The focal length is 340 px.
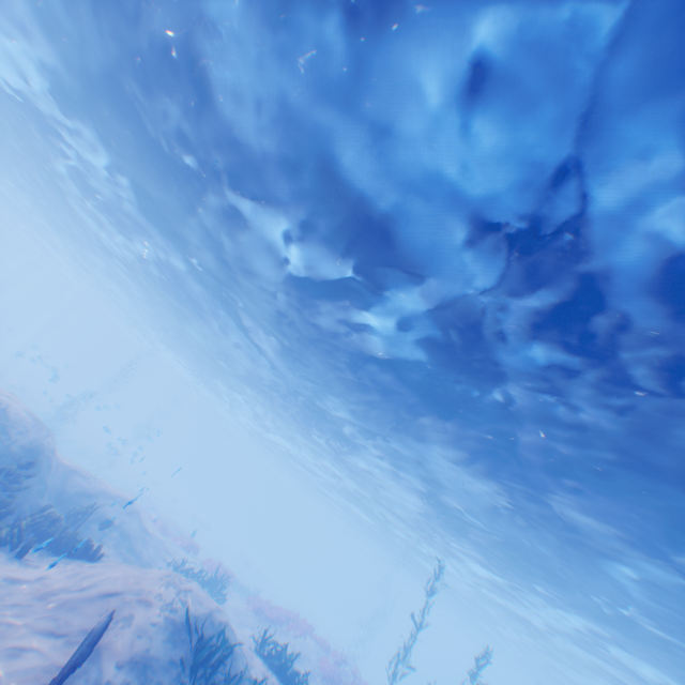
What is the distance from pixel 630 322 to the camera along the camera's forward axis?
695 cm

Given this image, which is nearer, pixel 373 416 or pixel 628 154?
pixel 628 154

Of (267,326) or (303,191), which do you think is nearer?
(303,191)

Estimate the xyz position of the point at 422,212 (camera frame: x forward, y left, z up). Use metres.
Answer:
(8.12, -1.89, 3.08)

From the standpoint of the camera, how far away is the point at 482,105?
5.96 metres

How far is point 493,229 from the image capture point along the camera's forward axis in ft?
24.1

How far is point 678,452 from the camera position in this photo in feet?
27.5

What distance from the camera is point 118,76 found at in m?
11.6

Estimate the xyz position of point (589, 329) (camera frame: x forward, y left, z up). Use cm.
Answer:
(759, -547, 30)

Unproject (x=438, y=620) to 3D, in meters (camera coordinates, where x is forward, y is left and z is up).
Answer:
(73.94, -20.68, -59.96)

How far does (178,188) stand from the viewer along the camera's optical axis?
14359mm

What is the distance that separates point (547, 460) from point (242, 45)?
49.0 feet

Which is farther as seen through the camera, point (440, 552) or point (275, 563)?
point (275, 563)

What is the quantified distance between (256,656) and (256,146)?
52.4 feet

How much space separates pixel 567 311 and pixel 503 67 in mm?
4930

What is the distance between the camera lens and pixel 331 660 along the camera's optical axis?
68.8 ft

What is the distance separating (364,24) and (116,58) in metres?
9.69

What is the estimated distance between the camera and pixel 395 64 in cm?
634

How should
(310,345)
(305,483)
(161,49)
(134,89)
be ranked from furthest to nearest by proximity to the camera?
(305,483)
(310,345)
(134,89)
(161,49)

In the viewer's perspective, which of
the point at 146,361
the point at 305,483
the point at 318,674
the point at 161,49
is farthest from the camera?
the point at 146,361

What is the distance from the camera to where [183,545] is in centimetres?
2225

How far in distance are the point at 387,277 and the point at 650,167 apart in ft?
20.2

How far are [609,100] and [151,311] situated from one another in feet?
124
